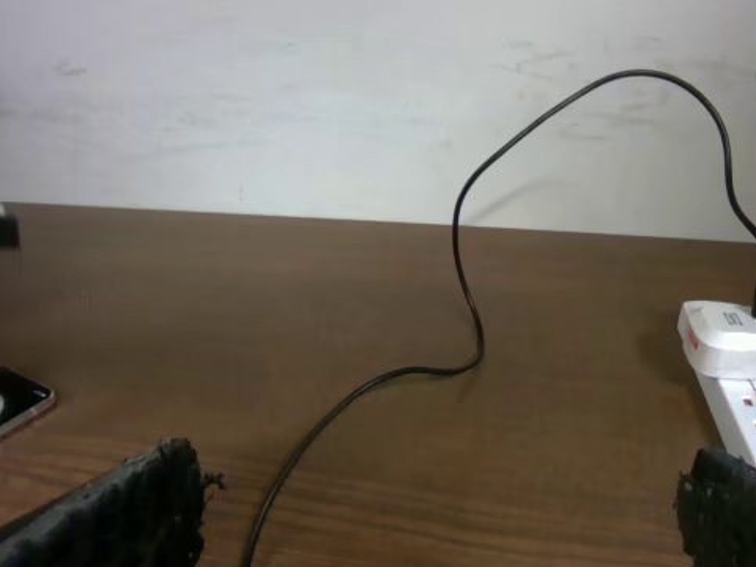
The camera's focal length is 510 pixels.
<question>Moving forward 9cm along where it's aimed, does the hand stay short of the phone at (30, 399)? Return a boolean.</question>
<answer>True</answer>
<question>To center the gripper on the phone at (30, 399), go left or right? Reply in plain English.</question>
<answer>To line up with the phone at (30, 399), the gripper must shift left.</answer>
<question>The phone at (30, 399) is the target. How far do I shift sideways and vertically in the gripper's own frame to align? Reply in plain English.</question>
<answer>To center the phone at (30, 399) on the tool axis, the gripper moves 29.3cm left and 15.1cm down.</answer>
